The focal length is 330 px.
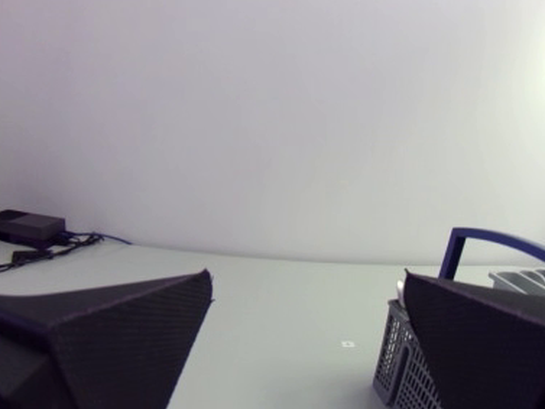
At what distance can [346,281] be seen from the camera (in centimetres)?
69.1

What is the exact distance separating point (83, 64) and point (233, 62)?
420mm

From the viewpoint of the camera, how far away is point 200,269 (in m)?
0.693

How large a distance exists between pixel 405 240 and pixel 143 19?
90.6cm

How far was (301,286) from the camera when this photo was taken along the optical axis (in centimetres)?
65.0

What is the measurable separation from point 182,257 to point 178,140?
0.912ft

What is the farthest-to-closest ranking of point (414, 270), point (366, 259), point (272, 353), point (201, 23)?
point (366, 259), point (414, 270), point (201, 23), point (272, 353)

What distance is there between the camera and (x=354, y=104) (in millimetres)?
755

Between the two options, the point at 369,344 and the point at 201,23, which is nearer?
the point at 369,344

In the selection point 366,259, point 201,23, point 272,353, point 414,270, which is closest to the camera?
point 272,353

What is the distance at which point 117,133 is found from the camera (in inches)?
29.73

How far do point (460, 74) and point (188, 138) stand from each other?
0.739 meters

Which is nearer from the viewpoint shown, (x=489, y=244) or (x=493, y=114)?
(x=493, y=114)

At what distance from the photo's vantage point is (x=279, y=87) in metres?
0.746

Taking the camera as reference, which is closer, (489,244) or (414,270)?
(414,270)

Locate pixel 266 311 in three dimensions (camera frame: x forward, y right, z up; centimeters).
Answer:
(53.7, -1.3, -18.1)

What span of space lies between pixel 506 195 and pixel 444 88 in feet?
1.263

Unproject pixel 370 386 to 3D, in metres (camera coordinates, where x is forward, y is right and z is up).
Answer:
(0.345, 0.114, -0.225)

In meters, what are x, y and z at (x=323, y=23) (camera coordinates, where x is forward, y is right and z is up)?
(0.716, 0.115, 0.447)

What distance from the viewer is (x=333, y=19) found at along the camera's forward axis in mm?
714

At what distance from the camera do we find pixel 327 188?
79.1 centimetres

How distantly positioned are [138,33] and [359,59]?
56.9 cm

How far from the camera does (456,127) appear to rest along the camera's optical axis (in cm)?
76.7
